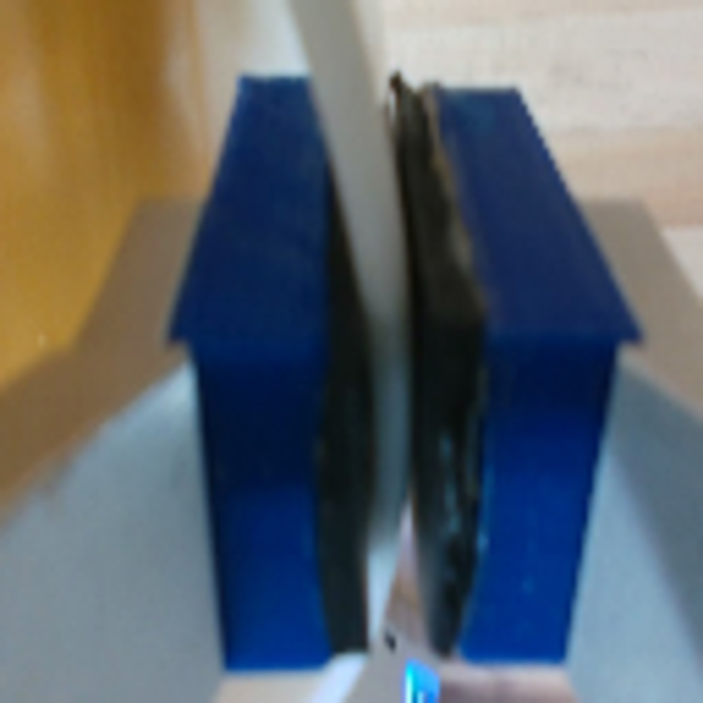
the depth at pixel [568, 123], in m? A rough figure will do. 0.26
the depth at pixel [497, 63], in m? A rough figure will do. 0.25
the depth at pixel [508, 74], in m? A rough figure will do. 0.25
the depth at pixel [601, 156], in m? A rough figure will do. 0.27
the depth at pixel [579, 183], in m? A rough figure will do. 0.27
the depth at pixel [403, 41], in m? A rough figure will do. 0.24
